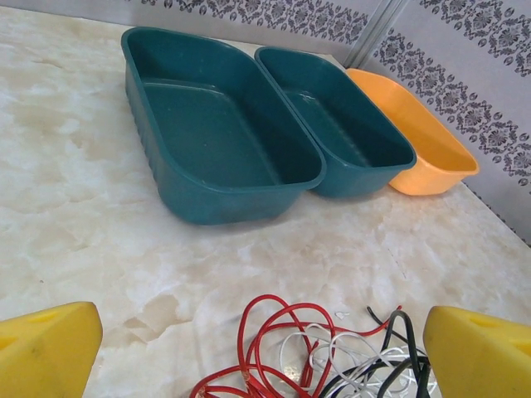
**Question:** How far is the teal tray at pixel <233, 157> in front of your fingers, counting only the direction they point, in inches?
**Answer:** 11.2 in.

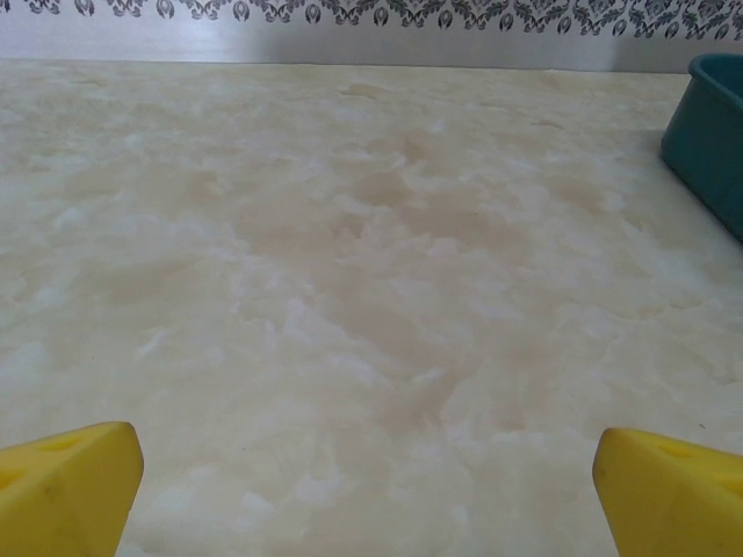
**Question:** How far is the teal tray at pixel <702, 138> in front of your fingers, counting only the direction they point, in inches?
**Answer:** 9.5 in.

